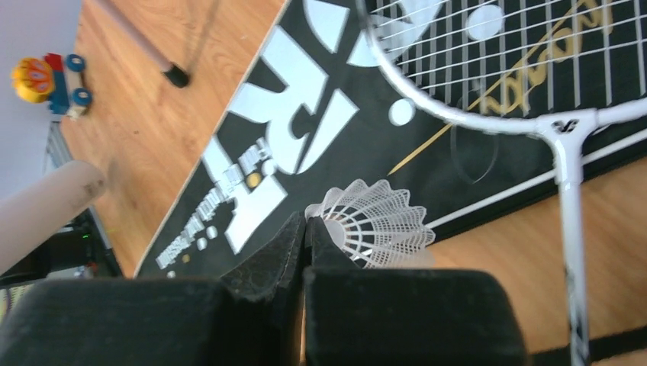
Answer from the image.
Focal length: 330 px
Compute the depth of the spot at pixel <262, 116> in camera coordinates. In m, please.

0.272 meters

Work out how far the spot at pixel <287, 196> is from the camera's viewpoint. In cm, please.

26.0 centimeters

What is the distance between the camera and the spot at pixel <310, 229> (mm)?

118 millimeters

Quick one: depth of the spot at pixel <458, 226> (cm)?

18.3 centimeters

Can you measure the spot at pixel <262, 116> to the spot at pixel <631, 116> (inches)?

8.9 inches

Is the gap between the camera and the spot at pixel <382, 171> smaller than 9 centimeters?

no

